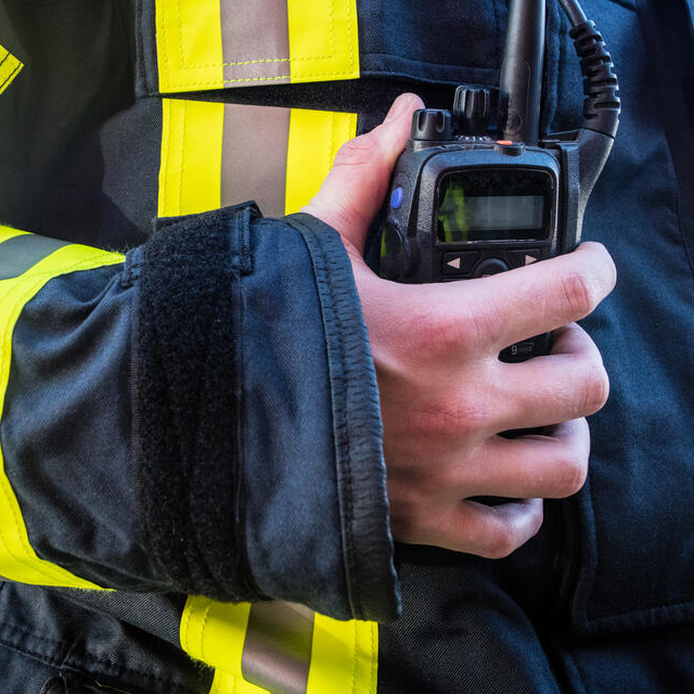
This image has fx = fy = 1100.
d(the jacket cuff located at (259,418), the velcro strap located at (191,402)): 0.02 m.
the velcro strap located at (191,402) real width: 0.03 m.
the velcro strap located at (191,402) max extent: 0.11 m.
